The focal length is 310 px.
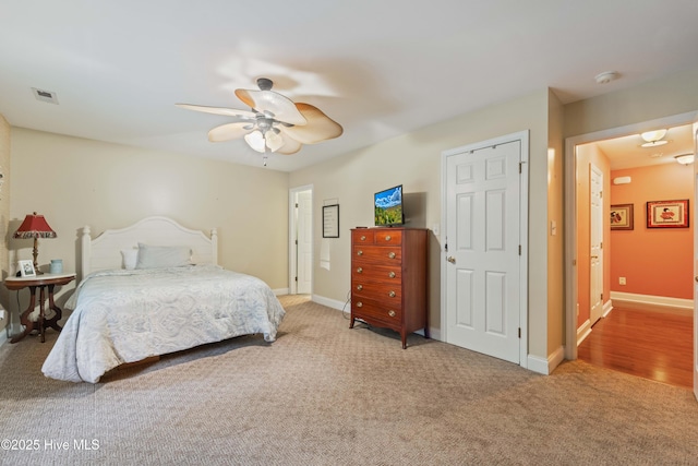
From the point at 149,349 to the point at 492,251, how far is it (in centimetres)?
315

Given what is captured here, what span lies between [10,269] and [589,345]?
649 centimetres

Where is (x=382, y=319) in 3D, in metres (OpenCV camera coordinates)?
(0.36, 0.94, 3.40)

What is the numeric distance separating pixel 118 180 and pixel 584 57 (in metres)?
5.21

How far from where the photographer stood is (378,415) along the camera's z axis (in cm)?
197

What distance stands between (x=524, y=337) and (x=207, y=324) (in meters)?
2.86

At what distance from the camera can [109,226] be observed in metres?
4.16

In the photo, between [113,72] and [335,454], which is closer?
[335,454]

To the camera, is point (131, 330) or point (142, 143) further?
point (142, 143)

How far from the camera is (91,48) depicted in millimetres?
2049

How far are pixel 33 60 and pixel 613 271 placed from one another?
7.93 metres

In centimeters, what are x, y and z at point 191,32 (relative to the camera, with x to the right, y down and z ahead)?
(-95, -121, 188)

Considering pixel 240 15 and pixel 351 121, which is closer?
pixel 240 15

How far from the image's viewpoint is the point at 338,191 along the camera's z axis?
4.76 m

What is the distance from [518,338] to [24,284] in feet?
15.8

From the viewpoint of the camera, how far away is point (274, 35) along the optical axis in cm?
190

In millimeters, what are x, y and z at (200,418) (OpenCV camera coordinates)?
(-926, 1153, 1934)

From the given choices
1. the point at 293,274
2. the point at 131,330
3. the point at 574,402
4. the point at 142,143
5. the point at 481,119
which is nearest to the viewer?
the point at 574,402

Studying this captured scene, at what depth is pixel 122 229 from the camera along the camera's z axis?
4176 mm

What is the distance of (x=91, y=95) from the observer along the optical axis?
274 centimetres

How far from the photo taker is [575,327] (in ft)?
9.43

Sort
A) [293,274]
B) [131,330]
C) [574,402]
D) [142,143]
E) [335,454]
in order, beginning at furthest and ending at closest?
[293,274]
[142,143]
[131,330]
[574,402]
[335,454]

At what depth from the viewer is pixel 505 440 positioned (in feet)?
5.71
